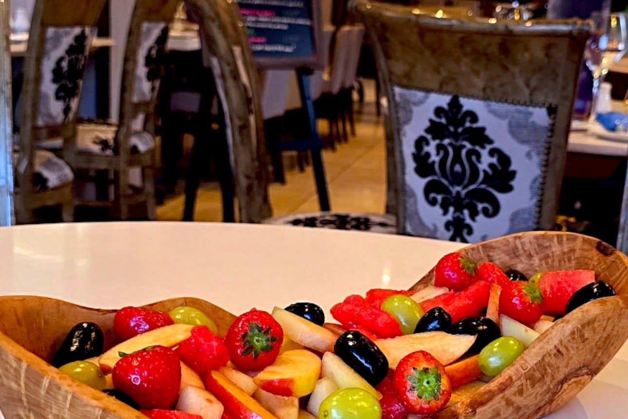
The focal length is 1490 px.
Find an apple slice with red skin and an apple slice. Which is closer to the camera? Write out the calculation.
Apple slice with red skin: pixel (252, 413), depth ≈ 64.6 cm
Apple slice: pixel (427, 344), depth ≈ 72.4 cm
Depths: 64.6 < 72.4
Closer to the camera: apple slice with red skin
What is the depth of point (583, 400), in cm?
76.5
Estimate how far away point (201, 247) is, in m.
1.011
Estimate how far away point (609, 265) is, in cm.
79.0
